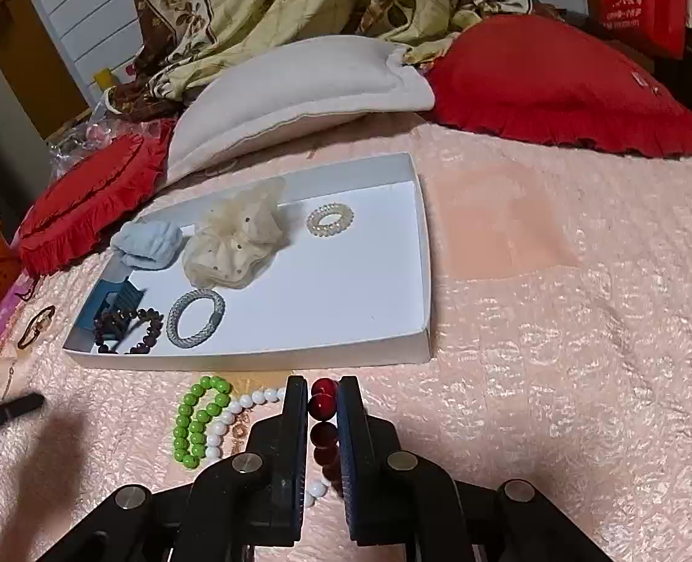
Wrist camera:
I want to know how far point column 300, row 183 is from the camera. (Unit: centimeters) ~37.9cm
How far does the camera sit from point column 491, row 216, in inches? ~11.6in
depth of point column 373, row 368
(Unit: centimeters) ~23.5cm
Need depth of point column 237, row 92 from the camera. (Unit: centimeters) ~45.7cm
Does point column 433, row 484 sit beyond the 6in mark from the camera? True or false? false
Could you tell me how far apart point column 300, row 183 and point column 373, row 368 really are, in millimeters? ~221mm
